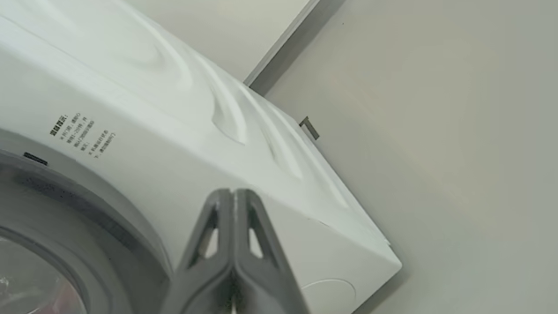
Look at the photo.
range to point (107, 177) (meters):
0.375
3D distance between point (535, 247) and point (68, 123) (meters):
0.489
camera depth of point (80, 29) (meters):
0.422
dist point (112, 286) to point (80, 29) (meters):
0.257
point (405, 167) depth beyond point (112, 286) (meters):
0.289
